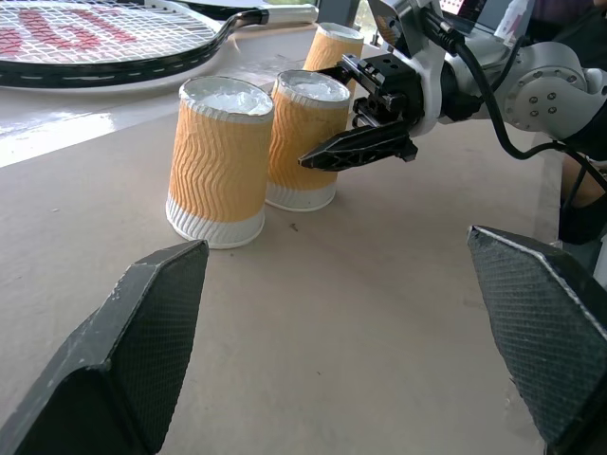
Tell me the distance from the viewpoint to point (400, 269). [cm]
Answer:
25.7 cm from the camera.
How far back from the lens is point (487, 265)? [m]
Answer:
Around 0.091 m.
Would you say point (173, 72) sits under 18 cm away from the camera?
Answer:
No.
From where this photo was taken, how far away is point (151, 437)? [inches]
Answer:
I'd say 2.6 in.
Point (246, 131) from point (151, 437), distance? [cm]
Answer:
About 16.3 cm.
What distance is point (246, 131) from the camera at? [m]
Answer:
0.202 m or so.
